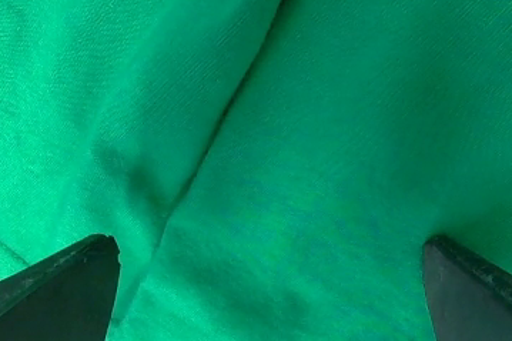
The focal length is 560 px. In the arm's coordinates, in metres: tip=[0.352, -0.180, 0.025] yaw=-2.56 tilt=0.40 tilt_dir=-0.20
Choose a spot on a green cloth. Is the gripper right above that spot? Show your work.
Green cloth: at (267, 57)
Going straight down, the gripper lands at: (272, 235)
Gap right in the picture: about -0.001 m
Gap up in the picture: about 0.050 m
Picture right, in the arm's axes = (cos(yaw), sin(yaw)) = (cos(-2.56), sin(-2.56)) = (-0.836, -0.549)
Picture up, in the arm's axes = (-sin(yaw), cos(yaw)) = (0.549, -0.836)
Move = gap right * picture right + gap up * picture up = -0.001 * (-0.836, -0.549) + 0.050 * (0.549, -0.836) = (0.028, -0.041) m
New position = tip + move = (0.352, -0.180) + (0.028, -0.041) = (0.380, -0.221) m
Distance to move = sqrt(0.028^2 + (-0.041)^2) = 0.050 m
Lined up (within 0.02 m)? 0.050 >= 0.02, so no
